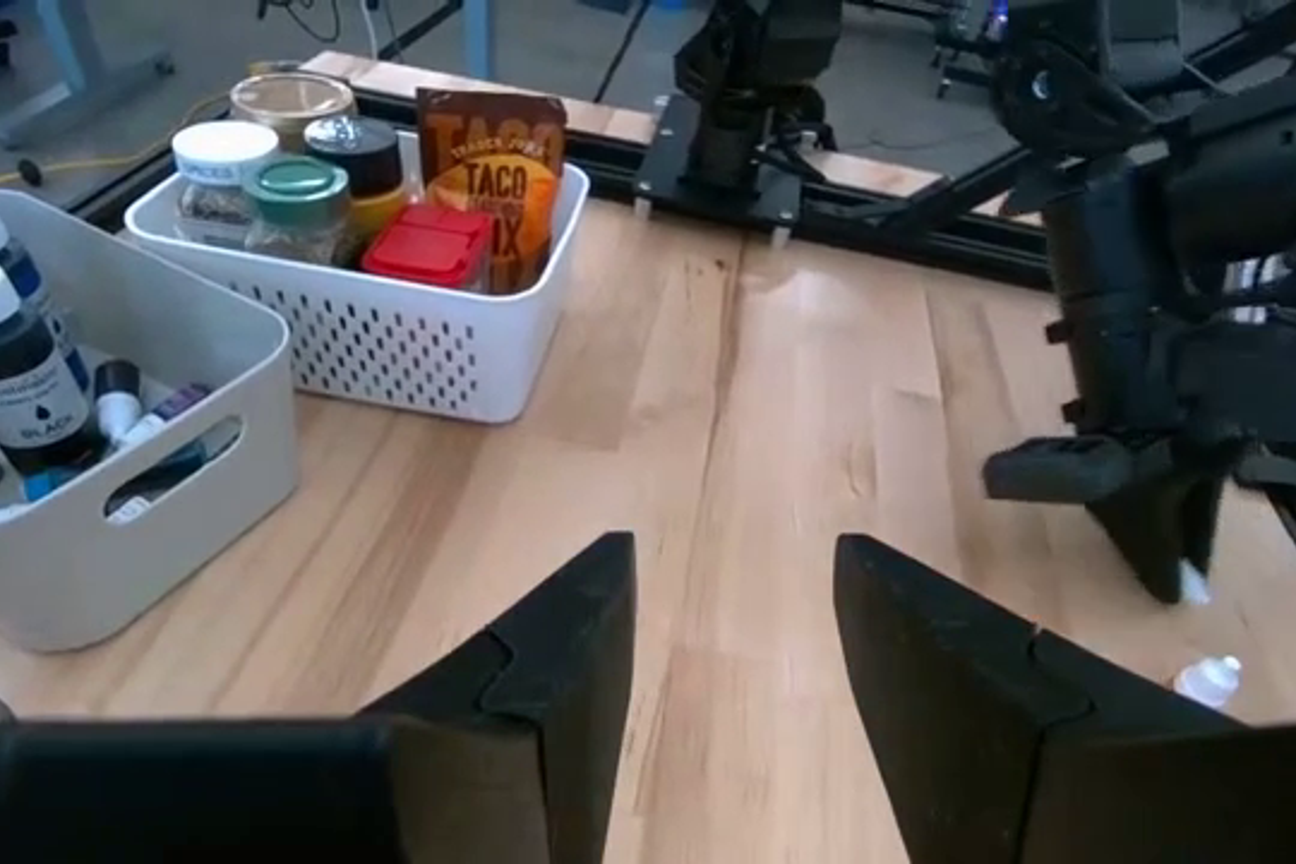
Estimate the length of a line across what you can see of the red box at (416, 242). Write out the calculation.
Physical span ~ 5.1 cm
Endpoints: (376, 237), (487, 253)
Span in the image = sqrt((487 - 376)**2 + (253 - 237)**2) = 112 px
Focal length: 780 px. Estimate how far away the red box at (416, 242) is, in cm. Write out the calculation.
Depth = focal length * physical span / span in the image = 780 * 5.1 / 112 = 35.5 cm
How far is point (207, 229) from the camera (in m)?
0.353
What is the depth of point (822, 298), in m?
0.545
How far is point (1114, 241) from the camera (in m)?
0.335
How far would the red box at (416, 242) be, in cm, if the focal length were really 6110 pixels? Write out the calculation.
Depth = focal length * physical span / span in the image = 6110 * 5.1 / 112 = 278.2 cm
